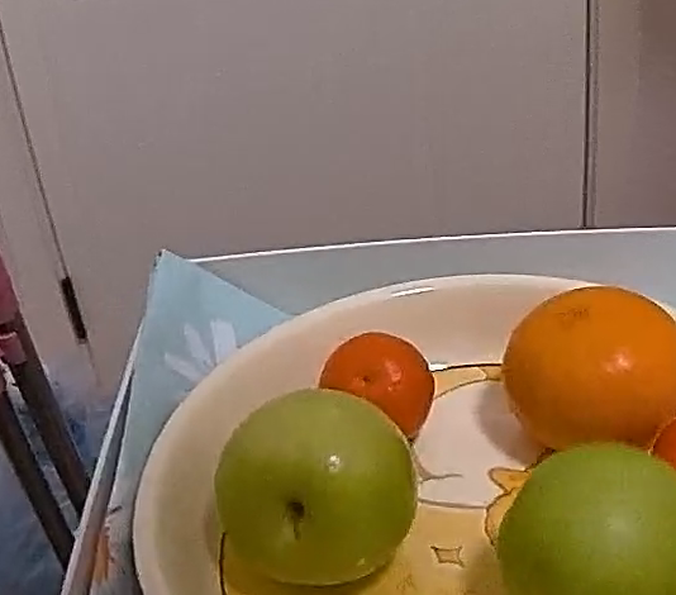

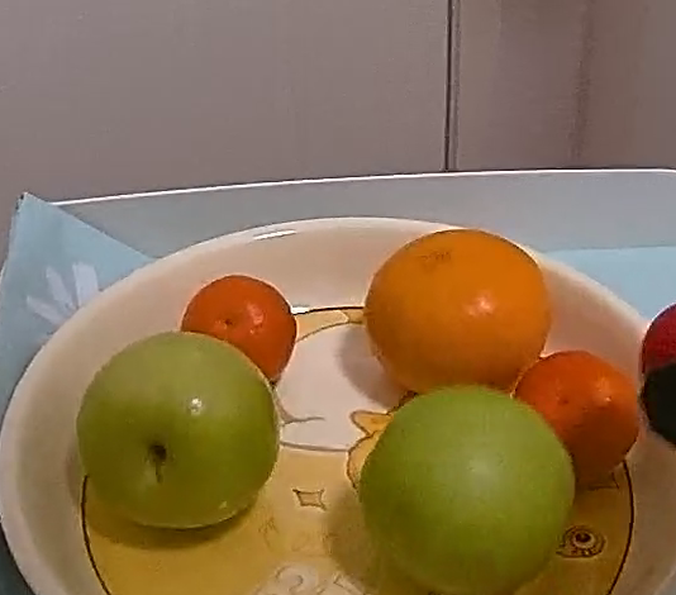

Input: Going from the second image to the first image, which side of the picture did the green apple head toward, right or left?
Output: Right.
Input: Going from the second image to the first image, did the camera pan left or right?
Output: Left.
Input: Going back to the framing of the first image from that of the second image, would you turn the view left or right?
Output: Left.
